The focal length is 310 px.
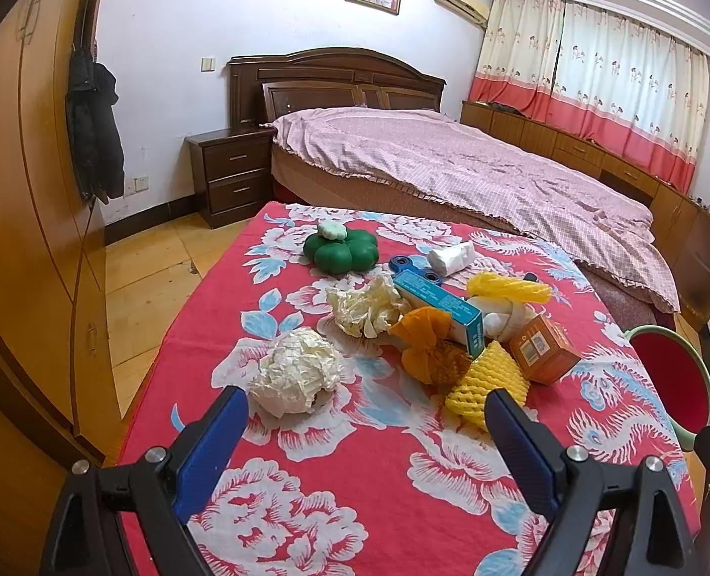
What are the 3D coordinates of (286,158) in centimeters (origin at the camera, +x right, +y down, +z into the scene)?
(-35.9, -67.2, 147.5)

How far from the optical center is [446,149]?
1471mm

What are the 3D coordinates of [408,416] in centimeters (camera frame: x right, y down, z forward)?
(4.1, 10.0, 22.4)

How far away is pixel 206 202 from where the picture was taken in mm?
1529

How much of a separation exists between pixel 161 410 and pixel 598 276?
36.25 inches

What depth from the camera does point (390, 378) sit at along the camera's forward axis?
25.4 cm

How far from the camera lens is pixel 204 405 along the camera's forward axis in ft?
0.709

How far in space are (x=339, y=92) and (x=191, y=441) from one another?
2333 mm

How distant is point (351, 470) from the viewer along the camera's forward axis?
0.186m

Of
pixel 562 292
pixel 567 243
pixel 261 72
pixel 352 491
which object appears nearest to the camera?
pixel 352 491

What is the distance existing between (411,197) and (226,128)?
1.365 m

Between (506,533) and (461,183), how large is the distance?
992 mm

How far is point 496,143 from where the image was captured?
6.332ft

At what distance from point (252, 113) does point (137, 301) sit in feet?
4.368

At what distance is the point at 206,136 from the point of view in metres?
1.435

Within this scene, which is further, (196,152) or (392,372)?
(196,152)

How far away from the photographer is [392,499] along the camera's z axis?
0.169 meters

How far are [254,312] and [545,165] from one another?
203.5 centimetres

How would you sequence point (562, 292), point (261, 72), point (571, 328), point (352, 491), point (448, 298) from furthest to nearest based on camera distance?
point (261, 72) > point (562, 292) > point (571, 328) > point (448, 298) > point (352, 491)

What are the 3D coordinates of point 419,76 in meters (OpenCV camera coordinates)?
(0.562, -1.942, 2.294)

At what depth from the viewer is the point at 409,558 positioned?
13.4cm

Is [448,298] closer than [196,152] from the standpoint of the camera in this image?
Yes

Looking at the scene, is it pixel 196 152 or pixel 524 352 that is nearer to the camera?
pixel 524 352
